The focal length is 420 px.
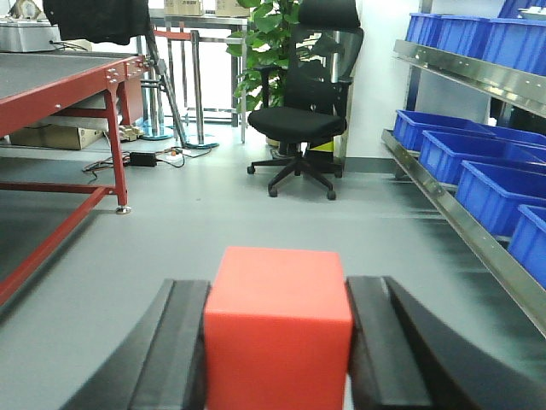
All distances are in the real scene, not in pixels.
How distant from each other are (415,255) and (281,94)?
164.2 centimetres

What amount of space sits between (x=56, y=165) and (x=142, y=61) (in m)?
1.039

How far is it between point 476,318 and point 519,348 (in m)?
0.173

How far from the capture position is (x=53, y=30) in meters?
2.388

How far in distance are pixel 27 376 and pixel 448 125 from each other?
7.689 feet

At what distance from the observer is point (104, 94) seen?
203.4cm

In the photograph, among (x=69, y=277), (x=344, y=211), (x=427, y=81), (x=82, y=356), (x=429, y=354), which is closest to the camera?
(x=429, y=354)

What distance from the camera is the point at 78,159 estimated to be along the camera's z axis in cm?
301.8

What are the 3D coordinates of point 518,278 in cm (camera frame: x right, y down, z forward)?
(72.8, 26.5, 125.1)

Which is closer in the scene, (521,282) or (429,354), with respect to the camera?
(429,354)

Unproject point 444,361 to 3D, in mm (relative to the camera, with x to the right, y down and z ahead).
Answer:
(29, 29, 71)

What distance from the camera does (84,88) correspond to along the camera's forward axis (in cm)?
175.1

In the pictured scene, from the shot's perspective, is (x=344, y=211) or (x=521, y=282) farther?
(x=344, y=211)

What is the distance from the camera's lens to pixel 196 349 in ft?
0.268

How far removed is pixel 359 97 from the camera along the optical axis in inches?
108.30

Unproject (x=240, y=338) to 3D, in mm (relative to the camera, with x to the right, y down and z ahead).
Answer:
(-7, 31, 88)

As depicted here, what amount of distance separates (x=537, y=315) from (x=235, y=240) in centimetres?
127.5

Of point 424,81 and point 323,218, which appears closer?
point 323,218

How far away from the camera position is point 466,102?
2.683m

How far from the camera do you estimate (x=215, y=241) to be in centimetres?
204.1

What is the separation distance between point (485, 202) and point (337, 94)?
4.395ft

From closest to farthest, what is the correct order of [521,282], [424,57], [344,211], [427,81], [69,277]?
[521,282], [69,277], [424,57], [344,211], [427,81]

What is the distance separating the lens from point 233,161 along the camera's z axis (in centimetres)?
305.5
